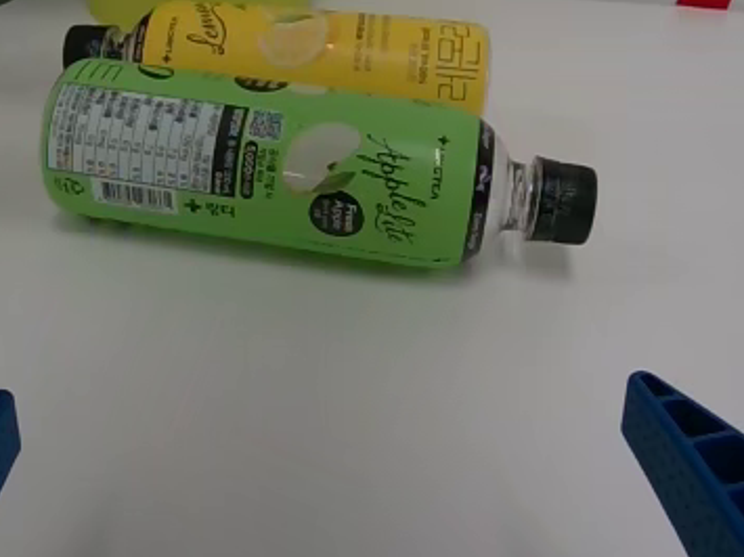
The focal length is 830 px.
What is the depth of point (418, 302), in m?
0.303
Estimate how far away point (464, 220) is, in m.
0.288
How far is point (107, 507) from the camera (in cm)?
21.5
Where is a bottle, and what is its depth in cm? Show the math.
Location: (204, 153)
Opposite edges: (45, 127), (594, 211)
Size in the image = √((594 - 45)² + (211 - 127)²) = 555 px
True size ≈ 20.3 cm
Depth = focal length × true size / size in the image = 830 × 20.3 / 555 = 30.4 cm
